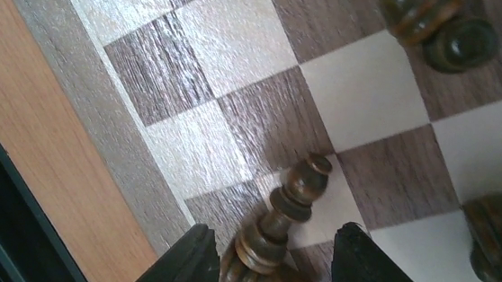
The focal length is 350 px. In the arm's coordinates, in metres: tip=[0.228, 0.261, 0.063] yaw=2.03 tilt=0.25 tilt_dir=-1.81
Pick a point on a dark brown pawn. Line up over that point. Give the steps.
Dark brown pawn: at (263, 240)
Where the gripper would land: (284, 209)
Error right in the image ~ -0.007 m
Error up in the image ~ -0.012 m
Image right, in the arm's axes = (cos(yaw), sin(yaw)) = (cos(2.03), sin(2.03)) = (-0.443, 0.896)
Image up, in the arm's axes = (-sin(yaw), cos(yaw)) = (-0.896, -0.443)
Move = error right * image right + error up * image up = -0.007 * (-0.443, 0.896) + (-0.012) * (-0.896, -0.443) = (0.014, -0.001) m
Target = tip + move = (0.228, 0.261) + (0.014, -0.001) = (0.242, 0.260) m
Distance to move = sqrt(0.014**2 + (-0.001)**2) = 0.014 m
Lined up before moving (within 0.02 m)? 0.014 < 0.02, so yes
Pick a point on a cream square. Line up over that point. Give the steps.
Cream square: at (363, 85)
Where the gripper would land: (284, 209)
Error right in the image ~ 0.021 m
Error up in the image ~ 0.039 m
Image right, in the arm's axes = (cos(yaw), sin(yaw)) = (cos(2.03), sin(2.03)) = (-0.443, 0.896)
Image up, in the arm's axes = (-sin(yaw), cos(yaw)) = (-0.896, -0.443)
Move = error right * image right + error up * image up = 0.021 * (-0.443, 0.896) + 0.039 * (-0.896, -0.443) = (-0.044, 0.002) m
Target = tip + move = (0.228, 0.261) + (-0.044, 0.002) = (0.184, 0.263) m
Distance to move = sqrt((-0.044)**2 + 0.002**2) = 0.044 m
Lined up before moving (within 0.02 m)? 0.044 >= 0.02, so no
